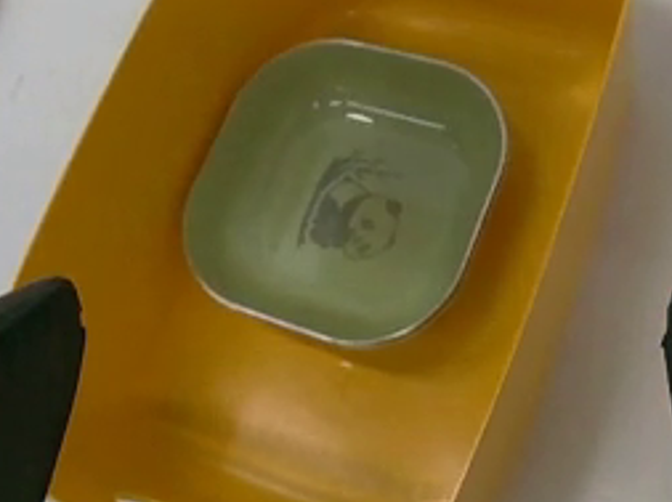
The breadth of the green plate located at [346, 181] is about 138 mm.
Seen from the camera, the yellow bin located at [264, 458] lies at a depth of 486 mm.
Between the yellow bin located at [264, 458] and the green plate located at [346, 181], the distance is 138 mm.
The depth of the green plate located at [346, 181] is 519 mm.
